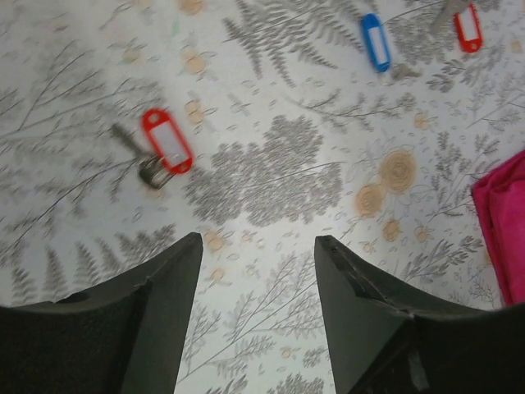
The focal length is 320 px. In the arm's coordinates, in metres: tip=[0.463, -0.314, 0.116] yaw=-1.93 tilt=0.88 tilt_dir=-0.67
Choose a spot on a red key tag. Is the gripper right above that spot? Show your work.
Red key tag: at (165, 135)
Going straight down, the gripper lands at: (213, 218)
Error right in the image ~ -0.035 m
Error up in the image ~ 0.061 m
Image right, in the arm's axes = (cos(yaw), sin(yaw)) = (cos(-1.93), sin(-1.93)) = (-0.352, -0.936)
Image up, in the arm's axes = (-sin(yaw), cos(yaw)) = (0.936, -0.352)
Move = error right * image right + error up * image up = -0.035 * (-0.352, -0.936) + 0.061 * (0.936, -0.352) = (0.069, 0.011) m
New position = tip + move = (0.463, -0.314) + (0.069, 0.011) = (0.532, -0.303) m
Length of the move = sqrt(0.069**2 + 0.011**2) = 0.070 m
Lined up (within 0.02 m)? 0.070 >= 0.02, so no
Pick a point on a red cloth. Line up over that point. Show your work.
Red cloth: at (498, 194)
Going straight down, the gripper lands at: (213, 218)
Error right in the image ~ 0.275 m
Error up in the image ~ 0.016 m
Image right, in the arm's axes = (cos(yaw), sin(yaw)) = (cos(-1.93), sin(-1.93)) = (-0.352, -0.936)
Image up, in the arm's axes = (-sin(yaw), cos(yaw)) = (0.936, -0.352)
Move = error right * image right + error up * image up = 0.275 * (-0.352, -0.936) + 0.016 * (0.936, -0.352) = (-0.082, -0.263) m
New position = tip + move = (0.463, -0.314) + (-0.082, -0.263) = (0.381, -0.577) m
Length of the move = sqrt((-0.082)**2 + (-0.263)**2) = 0.275 m
Lined up before the move (within 0.02 m)? 0.275 >= 0.02, so no
